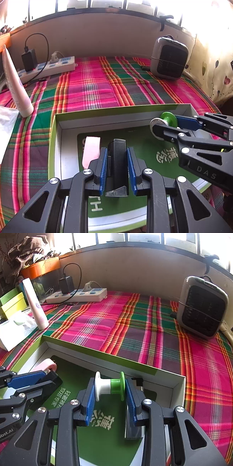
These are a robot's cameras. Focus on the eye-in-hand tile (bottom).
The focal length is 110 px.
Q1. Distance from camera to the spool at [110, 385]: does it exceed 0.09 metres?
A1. yep

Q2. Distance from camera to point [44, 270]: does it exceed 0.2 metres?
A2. yep

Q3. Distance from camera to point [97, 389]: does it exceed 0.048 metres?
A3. yep

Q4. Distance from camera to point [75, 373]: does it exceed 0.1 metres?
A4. yep

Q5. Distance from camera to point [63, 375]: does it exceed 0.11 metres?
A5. yep

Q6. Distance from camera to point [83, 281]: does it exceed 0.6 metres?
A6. nope

